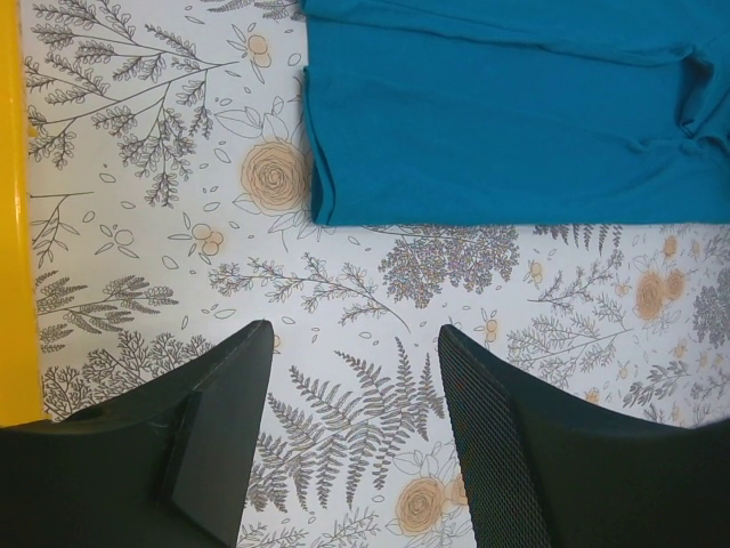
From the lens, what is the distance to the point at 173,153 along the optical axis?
0.227 metres

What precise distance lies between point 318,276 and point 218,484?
0.175m

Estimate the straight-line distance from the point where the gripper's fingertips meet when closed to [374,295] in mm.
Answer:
133

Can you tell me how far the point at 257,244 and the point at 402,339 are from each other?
11.2 cm

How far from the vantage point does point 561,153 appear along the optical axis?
34.5 centimetres

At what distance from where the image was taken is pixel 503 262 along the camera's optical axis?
1.079 ft

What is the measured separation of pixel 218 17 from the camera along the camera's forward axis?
0.765ft

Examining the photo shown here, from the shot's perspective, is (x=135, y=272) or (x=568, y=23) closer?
(x=135, y=272)

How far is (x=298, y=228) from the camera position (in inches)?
10.16

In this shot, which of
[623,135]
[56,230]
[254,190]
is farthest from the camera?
[623,135]

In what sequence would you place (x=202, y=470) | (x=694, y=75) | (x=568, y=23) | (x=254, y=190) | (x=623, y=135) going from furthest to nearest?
(x=694, y=75)
(x=623, y=135)
(x=568, y=23)
(x=254, y=190)
(x=202, y=470)

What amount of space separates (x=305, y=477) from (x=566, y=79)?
1.138 feet

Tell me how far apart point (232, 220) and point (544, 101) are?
0.253 meters

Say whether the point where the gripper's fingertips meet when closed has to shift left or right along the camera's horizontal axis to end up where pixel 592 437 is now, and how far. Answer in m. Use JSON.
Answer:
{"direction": "right", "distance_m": 0.030}

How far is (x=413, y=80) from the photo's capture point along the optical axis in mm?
285

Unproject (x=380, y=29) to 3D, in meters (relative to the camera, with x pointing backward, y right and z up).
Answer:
(-0.274, 0.015, 0.153)

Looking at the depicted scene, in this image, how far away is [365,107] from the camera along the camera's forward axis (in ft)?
0.878

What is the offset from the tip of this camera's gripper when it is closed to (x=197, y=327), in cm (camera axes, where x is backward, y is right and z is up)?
(-8.6, -8.2, -0.8)

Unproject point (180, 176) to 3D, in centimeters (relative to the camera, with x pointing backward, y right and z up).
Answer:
(-22.9, -9.0, 5.2)

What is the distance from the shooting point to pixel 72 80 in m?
0.206

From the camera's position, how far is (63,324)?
208 mm

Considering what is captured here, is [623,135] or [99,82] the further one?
[623,135]

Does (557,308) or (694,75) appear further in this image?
(694,75)

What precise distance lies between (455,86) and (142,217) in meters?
0.215

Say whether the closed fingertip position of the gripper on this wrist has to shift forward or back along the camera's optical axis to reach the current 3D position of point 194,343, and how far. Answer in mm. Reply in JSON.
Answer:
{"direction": "forward", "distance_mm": 86}

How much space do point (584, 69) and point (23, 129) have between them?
1.249 feet

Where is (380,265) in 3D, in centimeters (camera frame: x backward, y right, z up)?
(-28.2, 1.5, 0.8)
